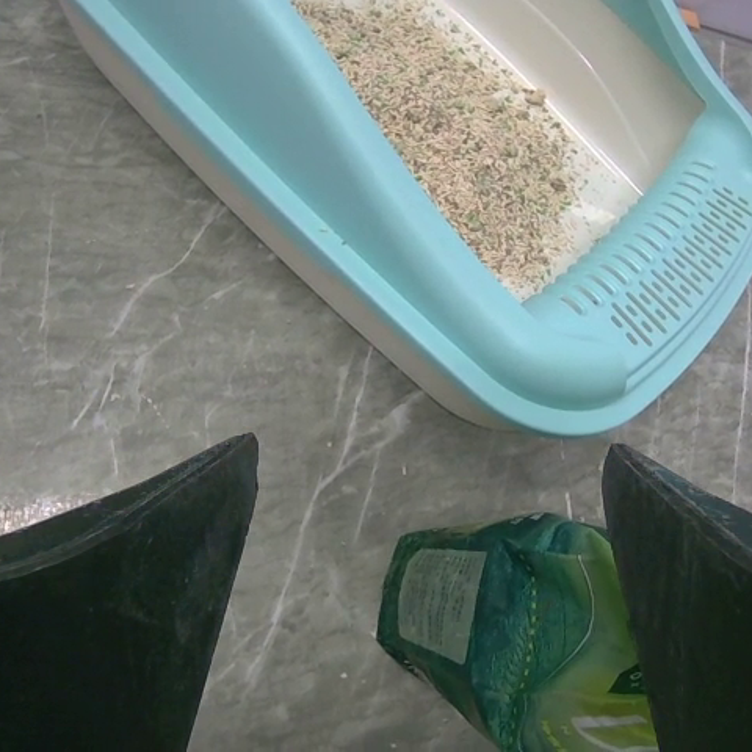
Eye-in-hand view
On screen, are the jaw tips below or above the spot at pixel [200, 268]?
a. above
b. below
b
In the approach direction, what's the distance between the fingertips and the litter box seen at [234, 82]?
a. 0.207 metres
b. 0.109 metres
a
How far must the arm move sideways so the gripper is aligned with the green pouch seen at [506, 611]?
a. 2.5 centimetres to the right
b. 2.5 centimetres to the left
a
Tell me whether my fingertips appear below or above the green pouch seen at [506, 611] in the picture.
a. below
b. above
b
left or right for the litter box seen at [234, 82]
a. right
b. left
b
